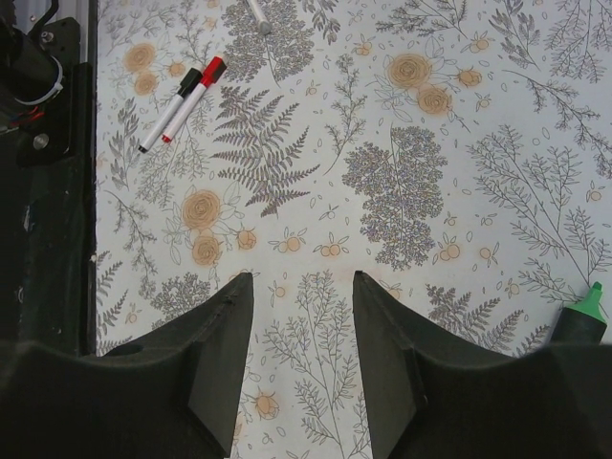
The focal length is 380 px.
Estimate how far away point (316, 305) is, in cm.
31.0
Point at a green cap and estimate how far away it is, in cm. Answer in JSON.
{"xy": [587, 306], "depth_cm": 25.9}
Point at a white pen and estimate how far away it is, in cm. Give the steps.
Location: (192, 78)
Endpoints: (139, 150), (198, 70)
Size in pixels = √((198 − 139)² + (150 − 70)²) = 99 px
True size ≈ 10.3 cm
Depth = focal length × true size / size in pixels = 380 × 10.3 / 99 = 39.5 cm
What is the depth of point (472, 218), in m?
0.30
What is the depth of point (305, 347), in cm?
30.2
